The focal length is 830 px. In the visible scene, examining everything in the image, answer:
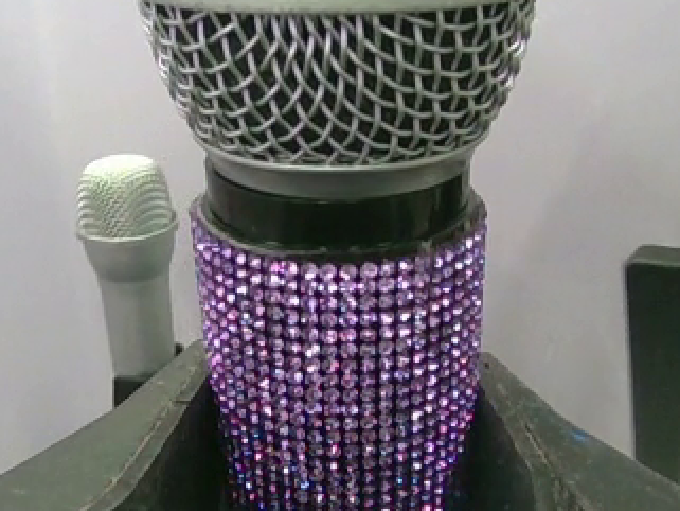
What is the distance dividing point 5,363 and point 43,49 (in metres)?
0.25

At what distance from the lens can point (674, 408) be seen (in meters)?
0.21

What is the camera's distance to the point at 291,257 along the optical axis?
0.10 m

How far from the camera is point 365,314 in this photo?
0.10 metres

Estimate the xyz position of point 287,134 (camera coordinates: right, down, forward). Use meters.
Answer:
(-0.006, -0.013, 0.089)

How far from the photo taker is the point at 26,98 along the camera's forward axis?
0.56 meters

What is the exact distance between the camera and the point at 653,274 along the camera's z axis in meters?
0.21

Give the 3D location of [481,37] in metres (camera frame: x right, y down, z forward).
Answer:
(0.015, -0.023, 0.087)

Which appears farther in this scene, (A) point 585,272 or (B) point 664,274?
(A) point 585,272

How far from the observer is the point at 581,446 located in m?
0.10

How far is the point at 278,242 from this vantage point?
9.8cm

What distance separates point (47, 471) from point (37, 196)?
540 millimetres

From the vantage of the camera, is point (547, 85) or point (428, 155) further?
point (547, 85)

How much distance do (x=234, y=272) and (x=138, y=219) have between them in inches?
12.19

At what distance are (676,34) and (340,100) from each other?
1.380 ft

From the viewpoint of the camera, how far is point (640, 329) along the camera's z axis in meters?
0.22

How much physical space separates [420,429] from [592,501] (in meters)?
0.03

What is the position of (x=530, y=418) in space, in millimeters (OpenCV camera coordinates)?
(25, 21, 107)

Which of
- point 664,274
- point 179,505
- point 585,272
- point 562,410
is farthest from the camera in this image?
point 562,410

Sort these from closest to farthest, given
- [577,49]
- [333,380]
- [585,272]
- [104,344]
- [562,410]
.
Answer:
[333,380], [577,49], [585,272], [562,410], [104,344]

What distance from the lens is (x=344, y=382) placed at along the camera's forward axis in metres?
0.10

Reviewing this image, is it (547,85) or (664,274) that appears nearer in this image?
(664,274)
